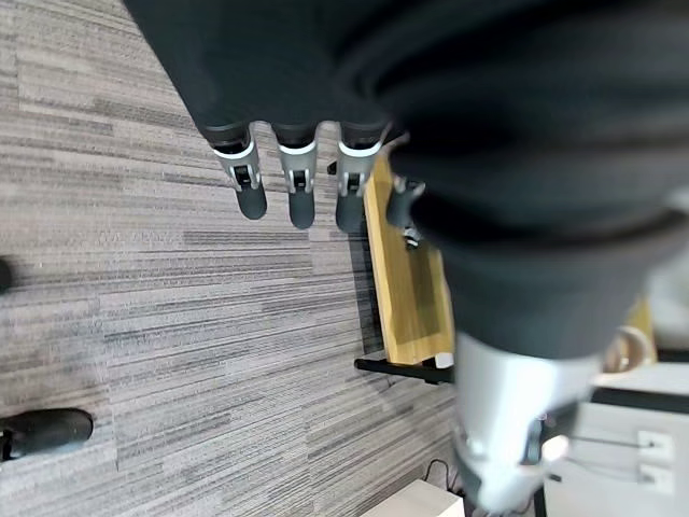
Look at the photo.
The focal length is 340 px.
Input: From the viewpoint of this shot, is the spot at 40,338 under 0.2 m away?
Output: nope
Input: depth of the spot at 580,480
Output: 1.299 m
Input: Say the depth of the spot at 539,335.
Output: 0.061 m
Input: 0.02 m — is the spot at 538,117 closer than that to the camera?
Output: nope
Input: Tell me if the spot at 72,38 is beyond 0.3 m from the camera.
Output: yep
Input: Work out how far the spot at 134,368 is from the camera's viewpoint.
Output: 0.582 m
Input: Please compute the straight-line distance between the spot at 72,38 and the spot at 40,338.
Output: 0.507 m
